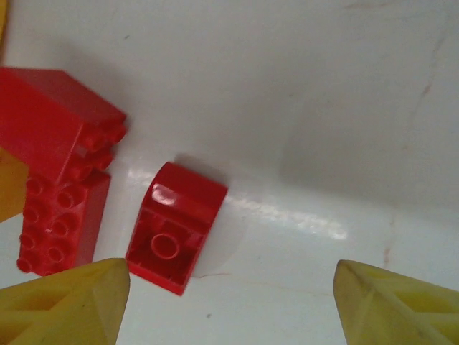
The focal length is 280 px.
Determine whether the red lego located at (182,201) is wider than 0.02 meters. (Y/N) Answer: Y
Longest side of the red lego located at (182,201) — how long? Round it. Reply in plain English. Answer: It's about 0.06 meters long.
